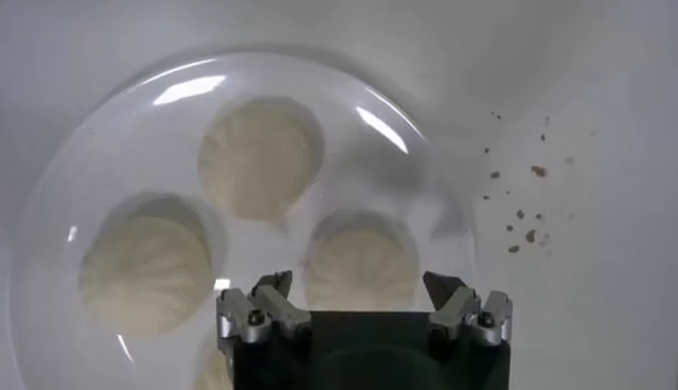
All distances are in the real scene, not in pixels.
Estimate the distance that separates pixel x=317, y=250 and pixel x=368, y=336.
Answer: 12.5 centimetres.
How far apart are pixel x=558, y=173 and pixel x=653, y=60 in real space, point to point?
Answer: 14.0 centimetres.
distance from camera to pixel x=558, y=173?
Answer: 30.0 centimetres.
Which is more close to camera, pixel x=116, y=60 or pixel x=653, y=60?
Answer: Pixel x=116, y=60.
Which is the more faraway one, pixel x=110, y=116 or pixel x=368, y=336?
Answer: Pixel x=110, y=116.
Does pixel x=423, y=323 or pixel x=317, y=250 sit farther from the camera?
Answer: Pixel x=317, y=250.
